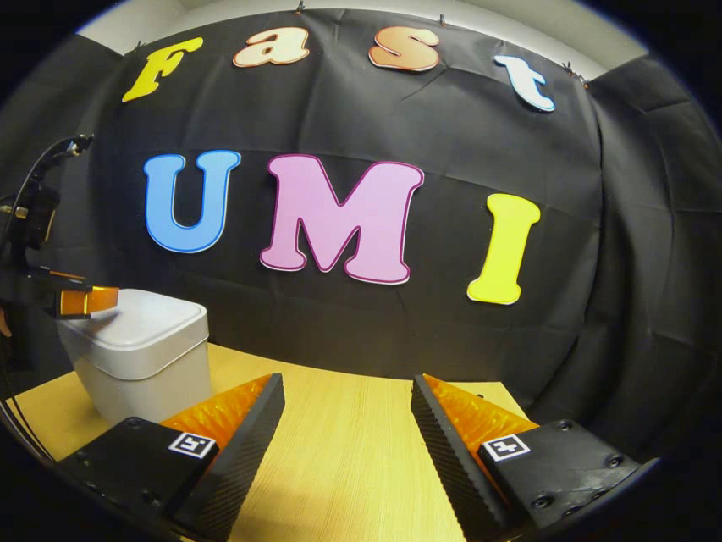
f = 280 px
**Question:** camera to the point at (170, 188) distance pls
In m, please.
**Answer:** around 0.587 meters

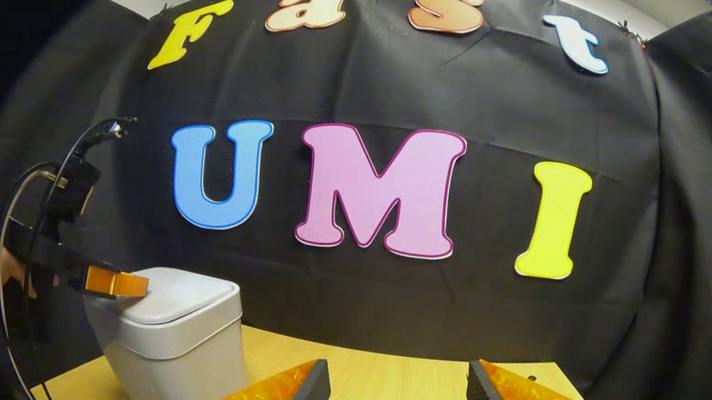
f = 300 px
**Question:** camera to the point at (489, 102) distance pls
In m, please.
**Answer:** around 0.606 meters

